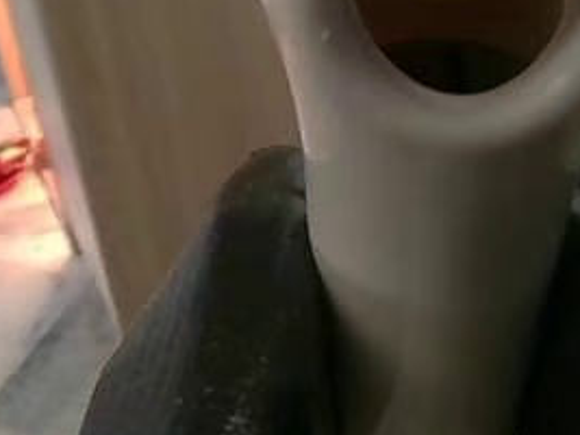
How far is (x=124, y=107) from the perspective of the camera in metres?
0.901

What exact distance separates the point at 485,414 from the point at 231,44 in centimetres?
85.4

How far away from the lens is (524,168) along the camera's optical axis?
0.194 feet

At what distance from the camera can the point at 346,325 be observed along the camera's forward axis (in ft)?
0.236

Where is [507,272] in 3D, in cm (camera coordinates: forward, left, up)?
(6.6, -1.6, -0.4)

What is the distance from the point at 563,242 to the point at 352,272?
19 millimetres

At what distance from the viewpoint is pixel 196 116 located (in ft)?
3.064

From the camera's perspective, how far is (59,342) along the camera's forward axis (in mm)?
1239

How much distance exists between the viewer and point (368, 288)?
2.71 inches

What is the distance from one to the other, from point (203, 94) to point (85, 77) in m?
0.120

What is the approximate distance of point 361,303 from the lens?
0.230ft

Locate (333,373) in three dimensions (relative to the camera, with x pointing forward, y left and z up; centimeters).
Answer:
(7.1, -0.4, -1.2)

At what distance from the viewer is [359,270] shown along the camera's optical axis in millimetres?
68

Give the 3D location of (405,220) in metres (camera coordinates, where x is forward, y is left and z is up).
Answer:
(0.063, -0.008, 0.000)

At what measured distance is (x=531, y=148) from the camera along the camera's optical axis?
5.9cm

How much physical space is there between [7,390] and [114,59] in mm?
510
